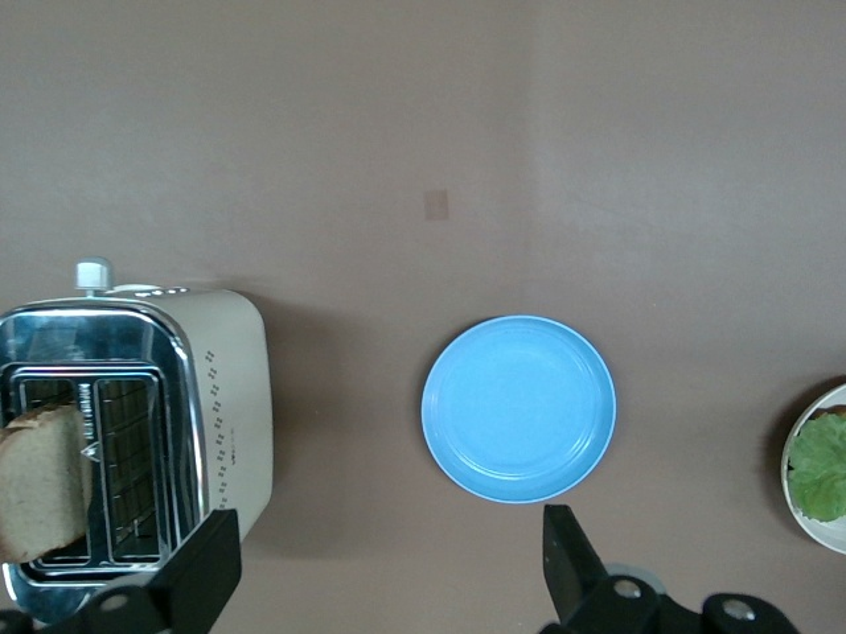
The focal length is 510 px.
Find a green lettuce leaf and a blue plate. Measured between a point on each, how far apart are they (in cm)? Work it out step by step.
Green lettuce leaf: pixel (817, 449), depth ≈ 52.2 cm
Blue plate: pixel (518, 412), depth ≈ 54.1 cm
Gap in the image plane ≈ 30.6 cm
Depth gap = 54.1 - 52.2 = 1.9 cm
Straight-line distance = √(gap in the image plane² + depth gap²) = √(30.6² + 1.9²) = 30.7 cm
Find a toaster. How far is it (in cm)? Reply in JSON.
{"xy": [160, 366], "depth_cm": 35.7}
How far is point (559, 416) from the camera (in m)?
0.540
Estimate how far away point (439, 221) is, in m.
0.523
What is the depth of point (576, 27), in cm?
49.9
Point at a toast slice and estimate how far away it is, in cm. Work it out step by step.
Location: (45, 474)
Opposite edges: (45, 408), (45, 552)
Size in the image = 552 - 408 = 144 px
Physical size ≈ 10.1 cm
Distance = focal length × physical size / size in the image = 510 × 10.1 / 144 = 35.8 cm
